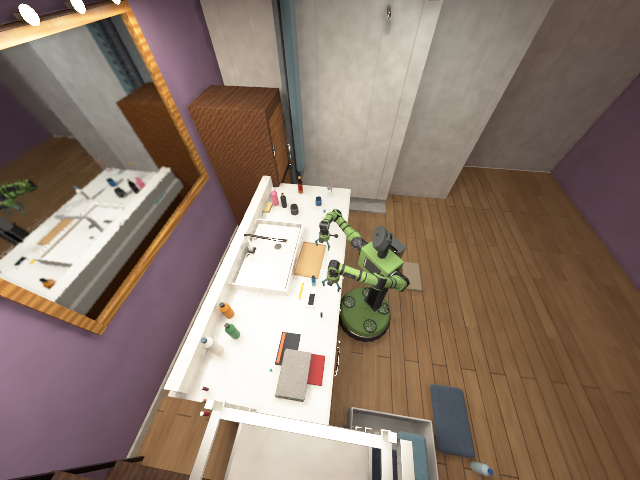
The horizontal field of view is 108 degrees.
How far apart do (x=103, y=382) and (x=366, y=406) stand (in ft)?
6.88

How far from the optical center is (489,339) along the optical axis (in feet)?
8.34

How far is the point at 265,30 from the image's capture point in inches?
87.24

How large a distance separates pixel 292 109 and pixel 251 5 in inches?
34.72

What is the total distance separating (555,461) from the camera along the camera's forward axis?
6.393 ft

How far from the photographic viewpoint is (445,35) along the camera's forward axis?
2.35 m

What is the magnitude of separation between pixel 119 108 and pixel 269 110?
1.12 m

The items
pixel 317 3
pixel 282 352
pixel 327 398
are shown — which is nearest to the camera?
pixel 327 398

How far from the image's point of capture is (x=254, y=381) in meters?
1.54

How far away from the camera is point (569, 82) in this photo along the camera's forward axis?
3278mm

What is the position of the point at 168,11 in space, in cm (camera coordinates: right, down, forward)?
(-120.1, -181.1, 186.6)

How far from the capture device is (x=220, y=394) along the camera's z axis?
149.9 cm

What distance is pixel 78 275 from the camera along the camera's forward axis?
1389 millimetres

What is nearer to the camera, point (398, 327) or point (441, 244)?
point (398, 327)

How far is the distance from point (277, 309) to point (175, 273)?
116.3 cm

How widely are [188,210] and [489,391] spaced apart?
3418 mm

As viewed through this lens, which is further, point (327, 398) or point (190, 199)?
point (190, 199)

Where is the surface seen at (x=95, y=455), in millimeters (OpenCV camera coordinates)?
(-1576, 1513, 1653)

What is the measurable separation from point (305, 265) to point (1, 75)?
187.9 cm

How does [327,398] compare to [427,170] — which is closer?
[327,398]

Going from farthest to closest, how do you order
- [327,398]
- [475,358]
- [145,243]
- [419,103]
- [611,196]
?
[611,196] > [419,103] > [475,358] > [145,243] > [327,398]

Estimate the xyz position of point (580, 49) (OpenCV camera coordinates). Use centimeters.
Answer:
(332.6, -243.2, 300.5)

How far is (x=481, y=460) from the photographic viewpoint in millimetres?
1956
